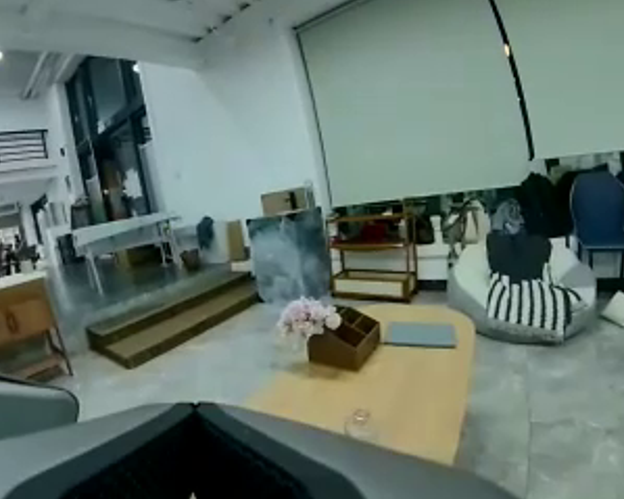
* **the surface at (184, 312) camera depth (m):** 2.4
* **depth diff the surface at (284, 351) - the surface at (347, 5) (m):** -0.6
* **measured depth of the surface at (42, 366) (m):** 1.5
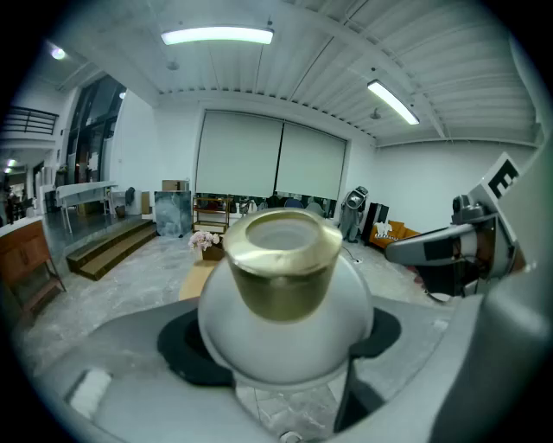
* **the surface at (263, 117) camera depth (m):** 2.3
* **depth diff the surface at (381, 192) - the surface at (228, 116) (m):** 0.7
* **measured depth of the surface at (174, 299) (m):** 0.8
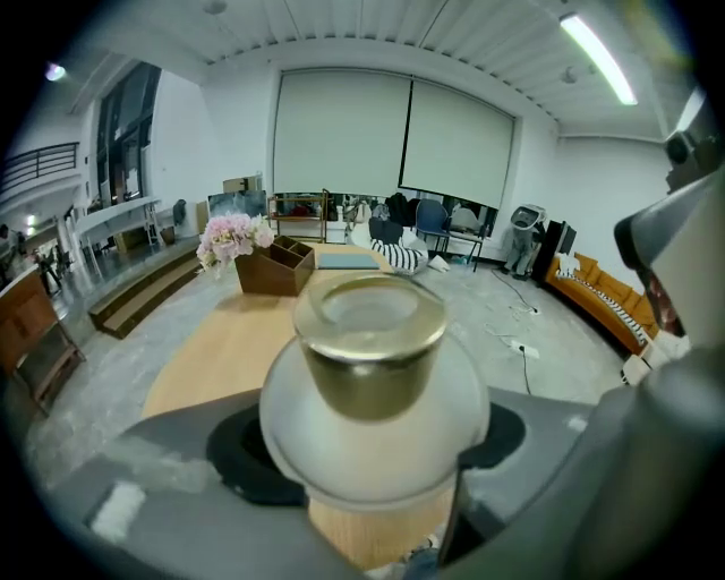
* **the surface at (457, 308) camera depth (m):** 1.2
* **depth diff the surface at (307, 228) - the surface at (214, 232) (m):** 1.8
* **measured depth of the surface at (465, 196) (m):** 2.0
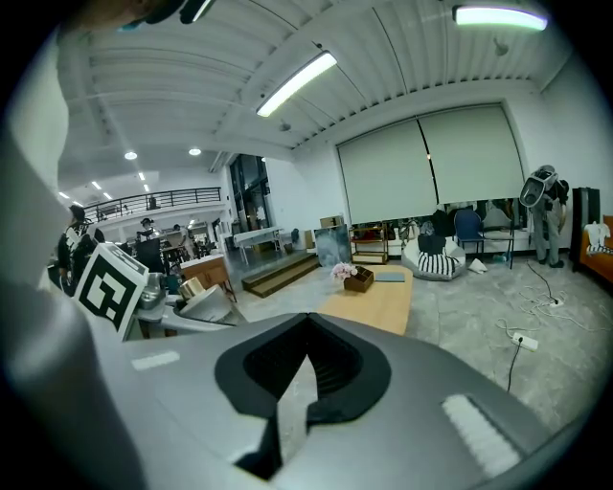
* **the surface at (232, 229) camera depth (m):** 6.3
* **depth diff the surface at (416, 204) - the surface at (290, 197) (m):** -1.6
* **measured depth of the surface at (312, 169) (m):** 3.1
